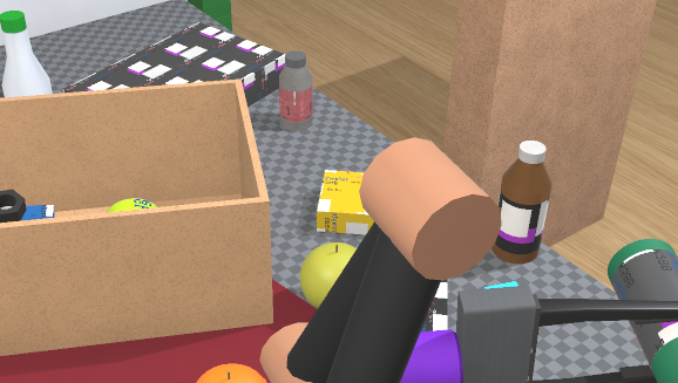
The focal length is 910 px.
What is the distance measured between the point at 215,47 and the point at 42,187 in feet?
1.377

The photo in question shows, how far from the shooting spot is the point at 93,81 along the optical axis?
53.46 inches

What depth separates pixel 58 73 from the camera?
4.879ft

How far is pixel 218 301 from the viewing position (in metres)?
0.982

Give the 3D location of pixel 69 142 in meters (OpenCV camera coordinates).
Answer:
(-0.332, -0.061, 1.119)

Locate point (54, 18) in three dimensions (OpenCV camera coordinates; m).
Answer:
(-0.499, -0.304, 1.601)

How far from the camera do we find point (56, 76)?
4.847 feet

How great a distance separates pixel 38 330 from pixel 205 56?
603 mm

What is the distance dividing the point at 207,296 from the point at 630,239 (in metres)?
1.831

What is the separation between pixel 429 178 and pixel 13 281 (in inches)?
22.12

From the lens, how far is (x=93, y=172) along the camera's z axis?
1.151 metres

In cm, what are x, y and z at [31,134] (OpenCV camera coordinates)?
(-37.4, -7.0, 110.3)

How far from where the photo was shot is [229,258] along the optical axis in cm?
95.0

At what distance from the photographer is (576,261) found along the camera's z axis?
2.455 m

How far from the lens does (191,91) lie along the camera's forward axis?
1.113 meters

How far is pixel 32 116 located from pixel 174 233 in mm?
296

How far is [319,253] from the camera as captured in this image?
1005 millimetres
